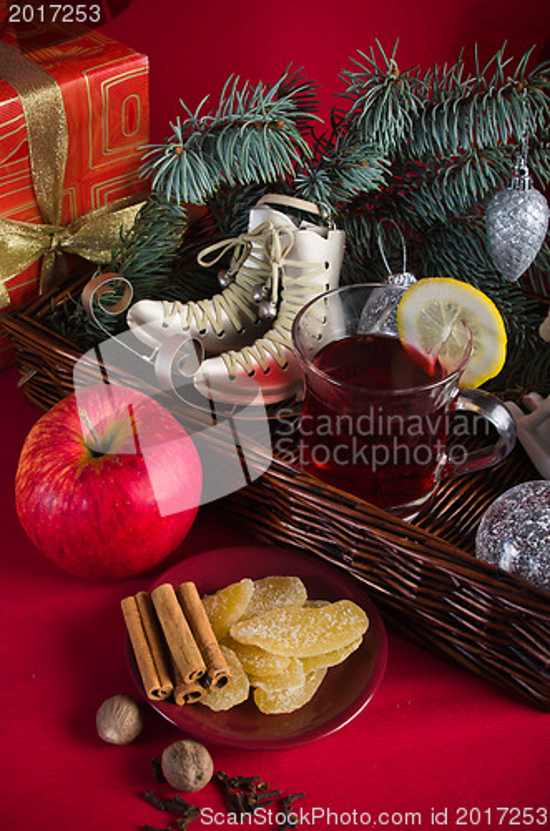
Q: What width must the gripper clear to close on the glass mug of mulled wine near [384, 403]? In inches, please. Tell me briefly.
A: The real width of the glass mug of mulled wine near [384, 403] is roughly 4 inches.
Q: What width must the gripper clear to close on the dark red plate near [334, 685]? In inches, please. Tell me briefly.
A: The real width of the dark red plate near [334, 685] is roughly 4 inches.
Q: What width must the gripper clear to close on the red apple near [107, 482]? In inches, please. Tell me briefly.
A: The real width of the red apple near [107, 482] is roughly 3 inches.
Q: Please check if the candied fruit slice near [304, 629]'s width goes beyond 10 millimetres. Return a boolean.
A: true
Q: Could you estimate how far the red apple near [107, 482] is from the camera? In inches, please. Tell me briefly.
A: The distance from the camera to the red apple near [107, 482] is 23 inches.
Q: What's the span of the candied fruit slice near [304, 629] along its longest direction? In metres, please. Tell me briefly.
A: The longest visible dimension of the candied fruit slice near [304, 629] is 0.06 metres.
